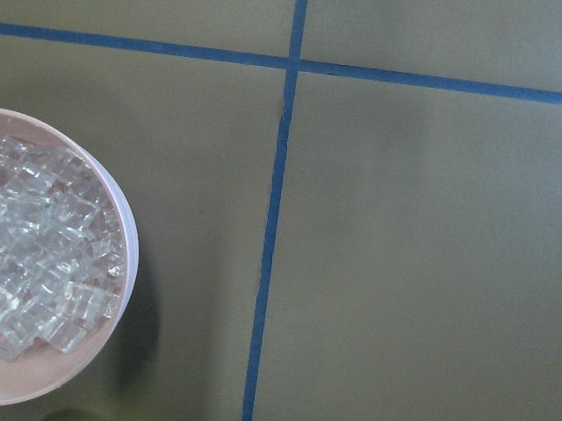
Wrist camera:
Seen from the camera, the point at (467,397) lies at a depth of 0.37 meters.
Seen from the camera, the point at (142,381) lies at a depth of 0.37 meters.
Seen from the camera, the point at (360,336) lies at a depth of 0.37 meters.
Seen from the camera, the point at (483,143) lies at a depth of 0.36 meters.
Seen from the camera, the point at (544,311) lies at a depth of 0.36 meters.
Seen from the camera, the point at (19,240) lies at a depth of 0.30 meters.
